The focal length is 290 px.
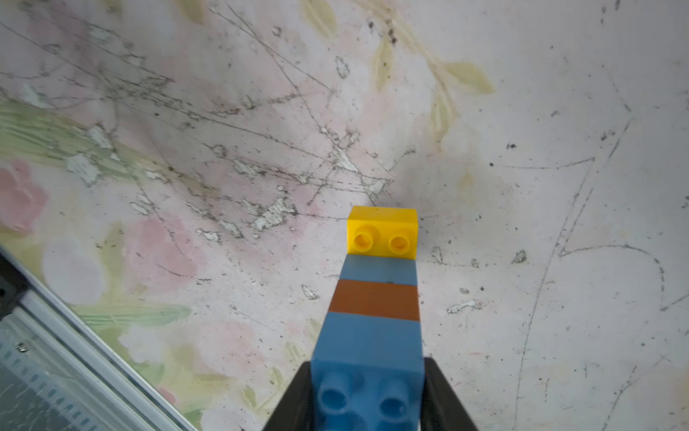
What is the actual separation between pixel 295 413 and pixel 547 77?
0.177m

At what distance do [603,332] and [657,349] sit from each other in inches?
1.40

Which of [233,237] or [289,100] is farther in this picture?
[233,237]

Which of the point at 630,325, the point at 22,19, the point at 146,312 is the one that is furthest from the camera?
the point at 146,312

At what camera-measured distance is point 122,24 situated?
184 mm

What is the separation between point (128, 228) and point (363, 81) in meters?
0.208

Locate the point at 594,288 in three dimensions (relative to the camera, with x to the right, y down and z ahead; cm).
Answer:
(15.8, 4.3, 17.1)

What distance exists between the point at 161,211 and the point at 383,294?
7.61 inches

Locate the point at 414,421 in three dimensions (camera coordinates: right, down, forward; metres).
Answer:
(0.020, 0.053, 0.079)

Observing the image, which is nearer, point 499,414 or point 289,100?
point 289,100

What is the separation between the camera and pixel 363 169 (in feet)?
0.591

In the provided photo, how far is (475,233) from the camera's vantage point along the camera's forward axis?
0.581 ft

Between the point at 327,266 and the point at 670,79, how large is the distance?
8.37 inches

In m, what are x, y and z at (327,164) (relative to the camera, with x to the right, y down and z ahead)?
(-0.010, -0.030, 0.184)

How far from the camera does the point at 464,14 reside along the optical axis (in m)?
0.143

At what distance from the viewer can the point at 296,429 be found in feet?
0.231

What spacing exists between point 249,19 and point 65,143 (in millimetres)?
167

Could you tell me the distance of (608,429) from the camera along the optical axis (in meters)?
0.201

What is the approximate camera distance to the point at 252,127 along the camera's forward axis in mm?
187

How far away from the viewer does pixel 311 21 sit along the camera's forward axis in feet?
0.525

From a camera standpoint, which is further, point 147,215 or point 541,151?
point 147,215

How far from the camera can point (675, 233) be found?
0.497 ft

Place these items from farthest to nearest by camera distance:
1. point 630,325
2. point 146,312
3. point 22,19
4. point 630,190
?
1. point 146,312
2. point 22,19
3. point 630,325
4. point 630,190
